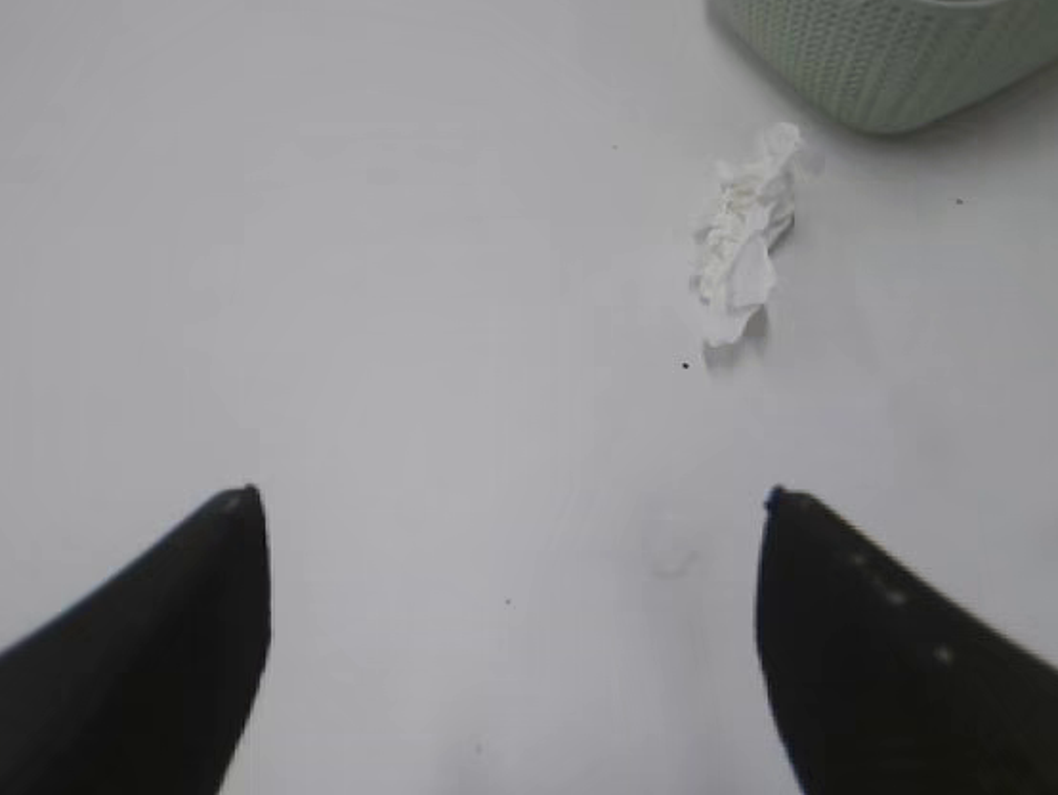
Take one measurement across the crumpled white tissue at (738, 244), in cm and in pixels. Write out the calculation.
True size ≈ 9.6 cm
Endpoints: (707, 349), (775, 124)
Apparent size = √((775 - 707)² + (349 - 124)²) = 235 px
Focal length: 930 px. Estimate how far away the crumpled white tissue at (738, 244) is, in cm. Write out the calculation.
Depth = focal length × true size / apparent size = 930 × 9.6 / 235 = 38.0 cm
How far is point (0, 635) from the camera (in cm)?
33.0
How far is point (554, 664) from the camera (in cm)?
32.0
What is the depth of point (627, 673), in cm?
31.8
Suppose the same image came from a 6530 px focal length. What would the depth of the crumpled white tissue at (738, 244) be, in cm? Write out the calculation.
Depth = focal length × true size / apparent size = 6530 × 9.6 / 235 = 266.8 cm
